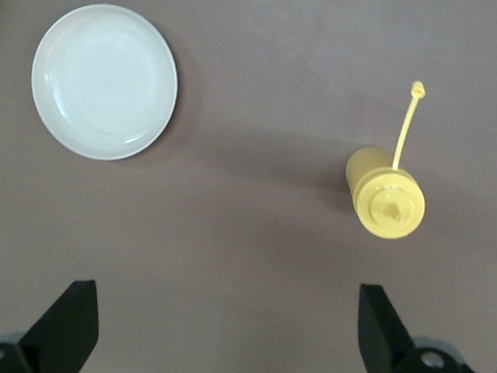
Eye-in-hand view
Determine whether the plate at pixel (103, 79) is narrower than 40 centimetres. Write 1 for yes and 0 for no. 1
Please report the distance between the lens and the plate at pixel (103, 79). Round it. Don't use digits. fifty-nine centimetres
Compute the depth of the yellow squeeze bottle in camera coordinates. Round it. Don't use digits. forty centimetres
